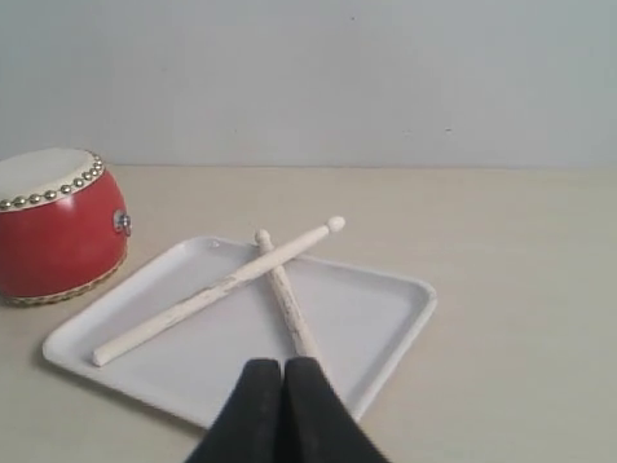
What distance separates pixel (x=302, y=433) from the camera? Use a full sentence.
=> Relative to the camera, pixel (x=302, y=433) sits at a depth of 89 mm.
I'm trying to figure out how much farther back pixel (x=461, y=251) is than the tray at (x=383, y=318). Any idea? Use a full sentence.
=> Relative to the tray at (x=383, y=318), pixel (x=461, y=251) is further back by 73 mm.
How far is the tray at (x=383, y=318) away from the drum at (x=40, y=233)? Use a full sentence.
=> The 3D distance between the tray at (x=383, y=318) and the drum at (x=40, y=233) comes to 290 mm.
